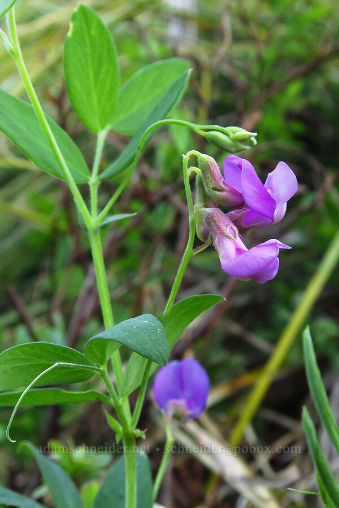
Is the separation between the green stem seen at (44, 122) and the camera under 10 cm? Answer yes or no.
no
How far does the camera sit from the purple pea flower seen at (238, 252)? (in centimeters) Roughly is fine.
The depth is 16 cm.
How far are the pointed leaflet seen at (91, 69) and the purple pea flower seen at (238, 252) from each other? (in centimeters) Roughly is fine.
Close to 6 cm.
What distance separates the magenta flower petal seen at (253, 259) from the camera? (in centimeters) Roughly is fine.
15 cm, roughly.
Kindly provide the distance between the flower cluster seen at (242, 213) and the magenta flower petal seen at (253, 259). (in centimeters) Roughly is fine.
2 cm or so.
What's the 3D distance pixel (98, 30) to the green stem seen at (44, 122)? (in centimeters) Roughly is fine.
I'd say 3 cm.
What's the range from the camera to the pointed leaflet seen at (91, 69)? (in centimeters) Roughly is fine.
Roughly 19 cm.
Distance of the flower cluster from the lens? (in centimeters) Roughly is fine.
Its depth is about 16 cm.
